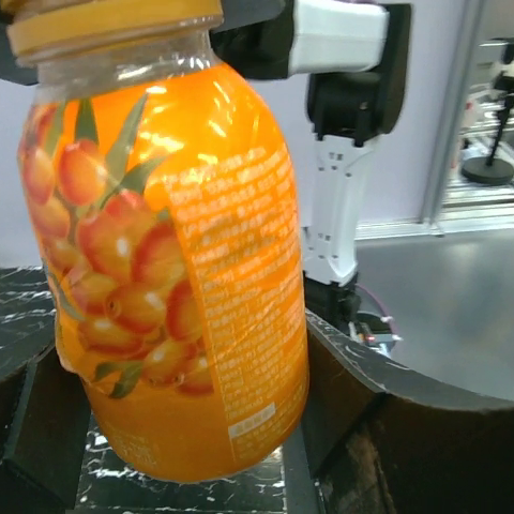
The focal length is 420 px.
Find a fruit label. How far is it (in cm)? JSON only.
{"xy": [157, 182], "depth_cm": 7.0}
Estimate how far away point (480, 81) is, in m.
0.889
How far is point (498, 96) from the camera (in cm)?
89.8
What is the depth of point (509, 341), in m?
0.624
